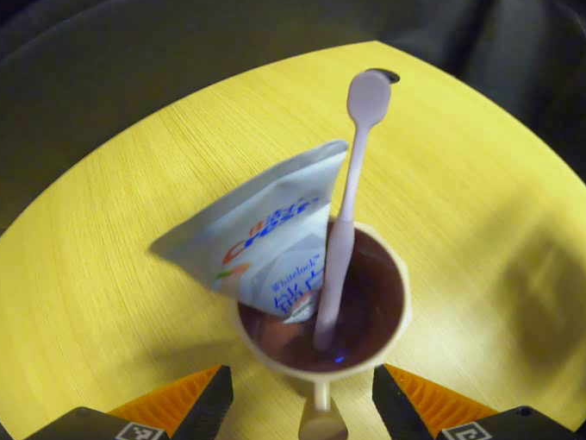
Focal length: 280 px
How far is point (451, 238) from where the picture was taken in centimeters? Return JSON.
Answer: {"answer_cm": 23.7}
So how far away from us is the wooden desk seen at (97, 279) in this picture in centimeters? Return JSON.
Answer: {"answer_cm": 23.2}
Farther one, point (463, 218) or point (243, 355)? Return JSON.
Answer: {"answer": "point (463, 218)"}
Tell me the distance from the viewpoint to point (375, 56). (in centimeters) Return JSON.
Answer: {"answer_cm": 41.0}
How far does the camera sit from point (526, 314) in centimeters? Return JSON.
Answer: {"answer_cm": 18.8}
closer one? point (383, 361) / point (104, 255)
Return JSON.
Answer: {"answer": "point (383, 361)"}
How far is the wooden desk seen at (97, 279) away from point (451, 238) in centimeters? Return JSON.
Answer: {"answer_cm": 36.4}
